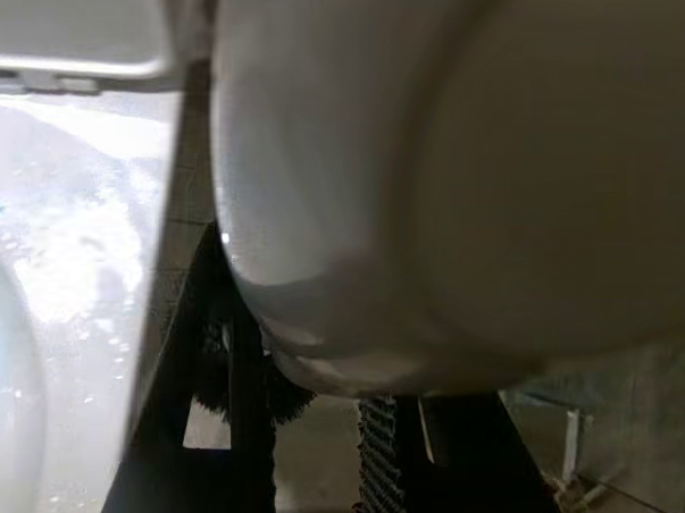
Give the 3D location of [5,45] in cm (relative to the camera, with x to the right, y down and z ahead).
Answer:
(-17.0, -10.7, 35.1)

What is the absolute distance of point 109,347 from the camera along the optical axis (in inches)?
16.19

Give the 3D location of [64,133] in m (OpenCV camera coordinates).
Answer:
(-0.162, -0.072, 0.410)

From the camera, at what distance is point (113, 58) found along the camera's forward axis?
14.39 inches

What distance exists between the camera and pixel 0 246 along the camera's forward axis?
1.314ft

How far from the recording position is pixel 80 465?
0.403 metres

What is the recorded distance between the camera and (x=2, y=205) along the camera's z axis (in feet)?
1.316

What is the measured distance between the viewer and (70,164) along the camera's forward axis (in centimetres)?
41.0

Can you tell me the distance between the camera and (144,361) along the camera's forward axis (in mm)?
415

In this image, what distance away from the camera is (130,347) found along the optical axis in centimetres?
41.3

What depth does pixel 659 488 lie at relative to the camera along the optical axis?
89.8 cm

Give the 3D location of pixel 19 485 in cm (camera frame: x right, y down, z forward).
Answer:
(-23.3, 16.5, 49.6)
